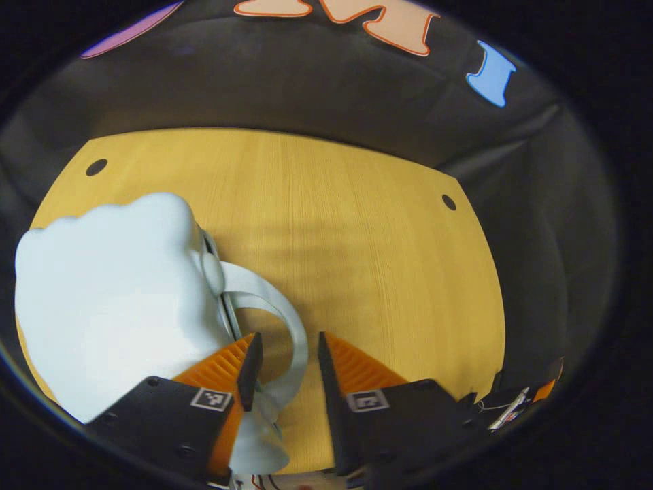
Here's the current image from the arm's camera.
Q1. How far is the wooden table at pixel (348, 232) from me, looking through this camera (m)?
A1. 0.34 m

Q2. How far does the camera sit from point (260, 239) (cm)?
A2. 28 cm

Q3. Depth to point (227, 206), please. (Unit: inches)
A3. 11 in

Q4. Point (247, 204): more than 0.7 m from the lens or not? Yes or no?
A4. No

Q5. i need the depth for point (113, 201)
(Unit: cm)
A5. 22 cm

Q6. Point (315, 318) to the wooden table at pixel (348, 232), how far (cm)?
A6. 16 cm

